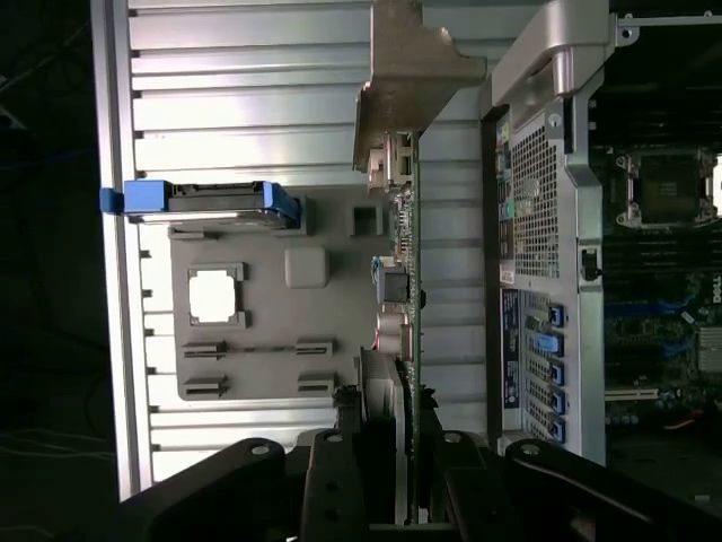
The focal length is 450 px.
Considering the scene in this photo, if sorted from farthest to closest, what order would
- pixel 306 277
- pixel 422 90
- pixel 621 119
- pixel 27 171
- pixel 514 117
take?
pixel 27 171, pixel 621 119, pixel 514 117, pixel 306 277, pixel 422 90

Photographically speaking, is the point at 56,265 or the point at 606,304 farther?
the point at 56,265

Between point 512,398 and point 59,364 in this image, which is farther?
point 59,364

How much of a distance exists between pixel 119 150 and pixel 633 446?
57.3cm

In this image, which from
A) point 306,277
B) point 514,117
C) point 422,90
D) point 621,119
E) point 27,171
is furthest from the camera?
point 27,171

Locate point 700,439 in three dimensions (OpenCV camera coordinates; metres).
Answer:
(0.302, 0.145, 0.390)

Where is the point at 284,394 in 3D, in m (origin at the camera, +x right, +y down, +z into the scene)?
(-0.075, 0.118, 0.445)

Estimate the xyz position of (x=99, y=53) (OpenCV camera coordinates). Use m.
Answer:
(-0.261, -0.224, 0.441)

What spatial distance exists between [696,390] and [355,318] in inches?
13.63

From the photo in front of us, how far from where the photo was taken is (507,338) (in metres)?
0.435

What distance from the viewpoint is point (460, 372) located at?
45.3 centimetres

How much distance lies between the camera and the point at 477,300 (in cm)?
44.9

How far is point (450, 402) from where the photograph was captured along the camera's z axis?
17.88 inches

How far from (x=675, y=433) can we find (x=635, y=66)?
330mm

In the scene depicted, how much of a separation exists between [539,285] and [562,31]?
173mm

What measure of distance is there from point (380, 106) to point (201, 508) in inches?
3.93

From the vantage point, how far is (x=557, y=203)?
30.4cm

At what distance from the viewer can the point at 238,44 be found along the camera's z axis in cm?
44.0

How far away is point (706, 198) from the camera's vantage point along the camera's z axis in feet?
1.390

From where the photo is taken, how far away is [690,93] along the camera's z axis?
16.58 inches

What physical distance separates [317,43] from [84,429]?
135.7cm

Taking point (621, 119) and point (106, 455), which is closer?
point (621, 119)

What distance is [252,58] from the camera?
1.443 ft
